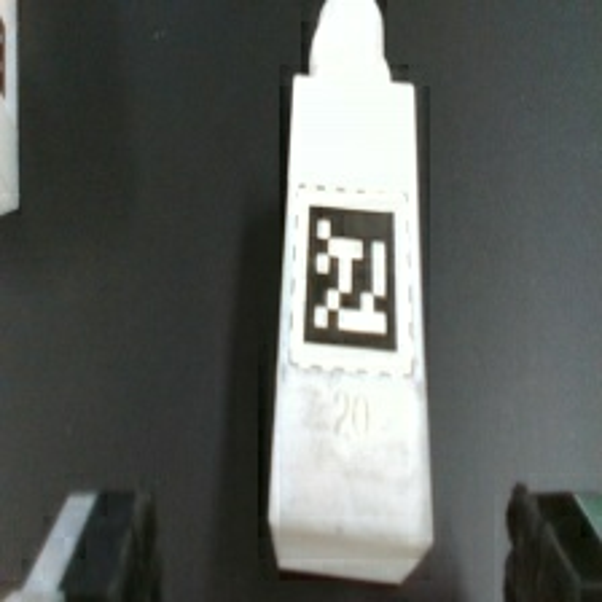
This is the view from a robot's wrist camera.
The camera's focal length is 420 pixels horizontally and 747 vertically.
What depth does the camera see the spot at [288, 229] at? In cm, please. 9.7 cm, roughly.
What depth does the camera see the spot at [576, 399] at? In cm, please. 11.7 cm, roughly.
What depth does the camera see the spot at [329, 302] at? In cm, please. 9.1 cm, roughly.
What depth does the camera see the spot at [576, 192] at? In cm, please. 13.5 cm, roughly.
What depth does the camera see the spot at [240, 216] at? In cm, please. 13.2 cm, roughly.
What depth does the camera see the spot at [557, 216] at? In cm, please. 13.2 cm, roughly.
